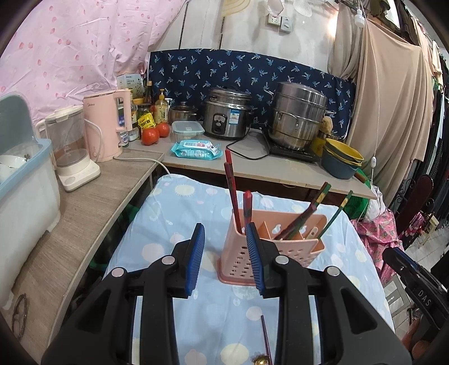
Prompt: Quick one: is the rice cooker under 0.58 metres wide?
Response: Yes

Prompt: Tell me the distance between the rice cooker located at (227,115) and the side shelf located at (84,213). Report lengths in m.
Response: 0.725 metres

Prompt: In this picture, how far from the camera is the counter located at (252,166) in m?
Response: 0.682 metres

